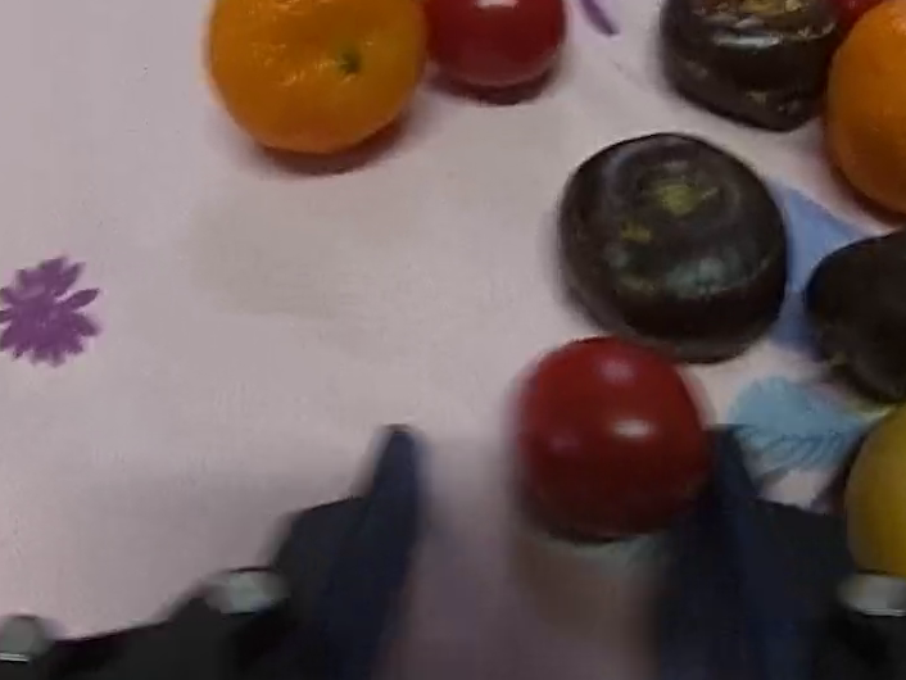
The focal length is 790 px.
(1) Identify the direction, left or right, in which the red tomato at (614, 436) must move to be horizontally centred in the picture.
Solution: Left.
(2) Is the width of the red tomato at (614, 436) over 0.01 metres? Write 1 for yes and 0 for no.
Solution: 1
